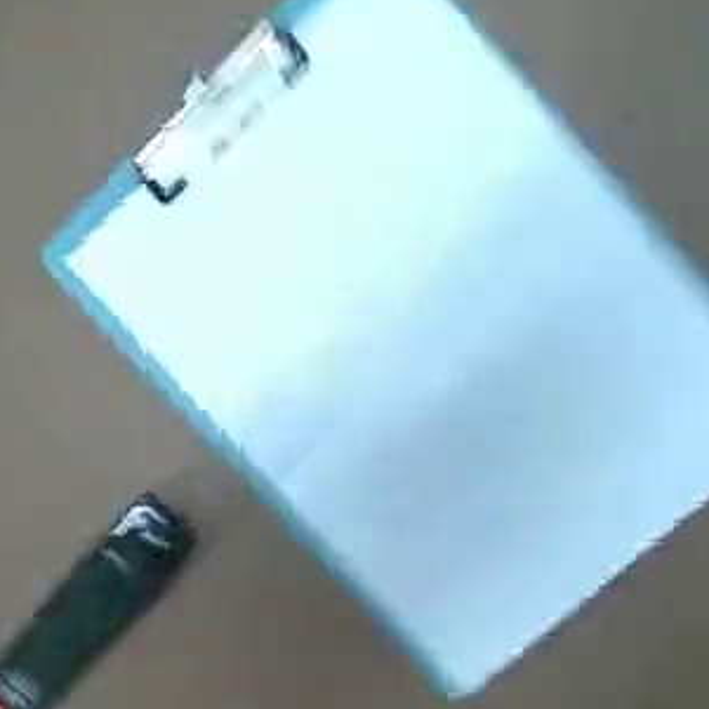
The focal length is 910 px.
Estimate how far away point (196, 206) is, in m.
0.435
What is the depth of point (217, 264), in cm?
43.9
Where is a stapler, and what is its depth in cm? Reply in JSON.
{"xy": [83, 613], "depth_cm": 40.4}
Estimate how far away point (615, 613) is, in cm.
45.3
